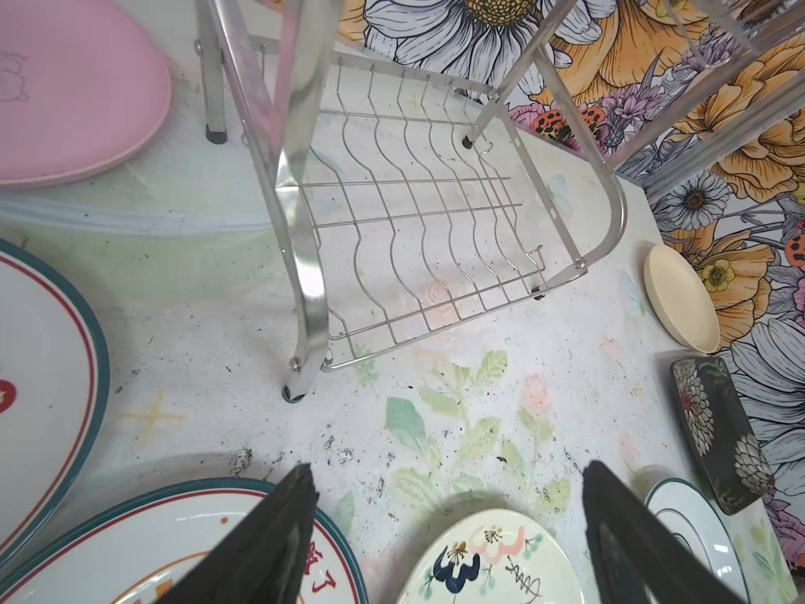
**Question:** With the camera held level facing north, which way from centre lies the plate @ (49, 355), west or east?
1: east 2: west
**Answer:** 2

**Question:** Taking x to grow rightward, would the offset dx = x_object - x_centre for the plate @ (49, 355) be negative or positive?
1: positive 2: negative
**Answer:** 2

